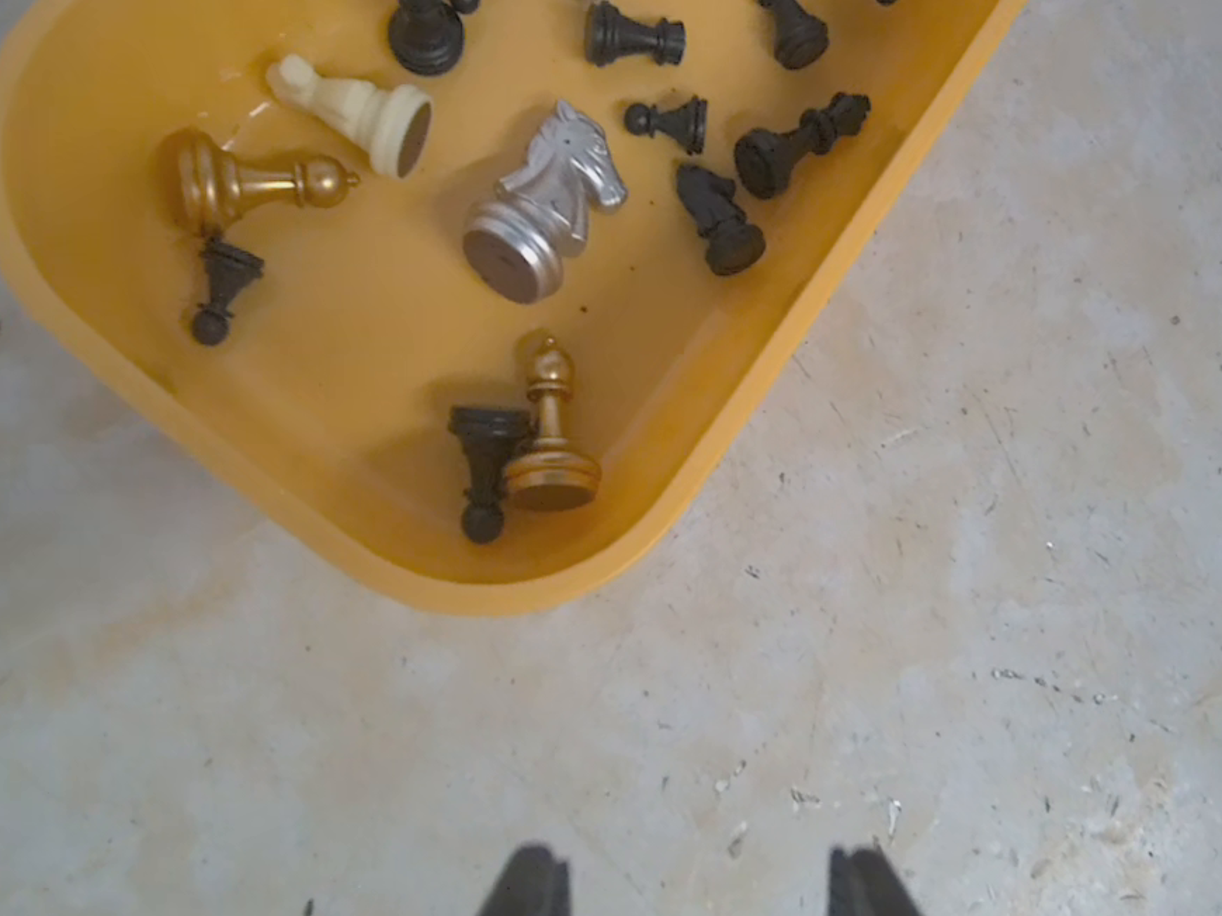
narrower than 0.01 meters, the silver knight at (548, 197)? no
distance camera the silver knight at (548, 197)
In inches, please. about 9.8 inches
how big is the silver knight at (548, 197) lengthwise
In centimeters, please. about 5.2 centimeters
